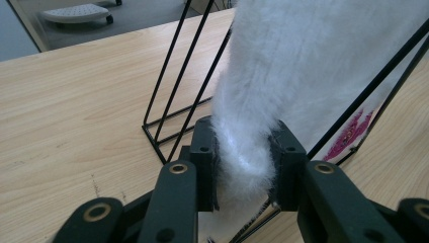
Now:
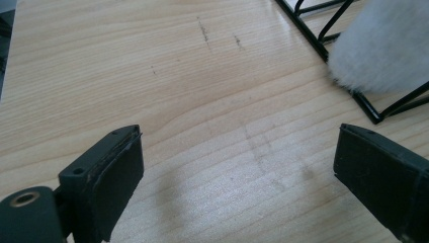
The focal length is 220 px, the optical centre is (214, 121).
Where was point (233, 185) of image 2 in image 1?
out of view
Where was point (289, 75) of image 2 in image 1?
hidden
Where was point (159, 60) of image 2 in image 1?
[53, 227]
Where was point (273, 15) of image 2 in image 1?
[154, 166]
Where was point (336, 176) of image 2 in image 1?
out of view
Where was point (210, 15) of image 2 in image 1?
[103, 172]
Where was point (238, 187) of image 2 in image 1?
out of view
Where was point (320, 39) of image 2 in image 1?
hidden
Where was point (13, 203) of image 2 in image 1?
on the gripper
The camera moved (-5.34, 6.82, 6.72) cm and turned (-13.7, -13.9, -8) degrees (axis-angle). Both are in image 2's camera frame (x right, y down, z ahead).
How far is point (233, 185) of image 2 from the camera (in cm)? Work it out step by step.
Match in image 1: out of view, so can't triangulate
Depth by eye ≈ 11.4 cm
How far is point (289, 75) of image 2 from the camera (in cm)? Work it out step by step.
Match in image 1: hidden, so can't triangulate
Depth by eye ≈ 14.3 cm
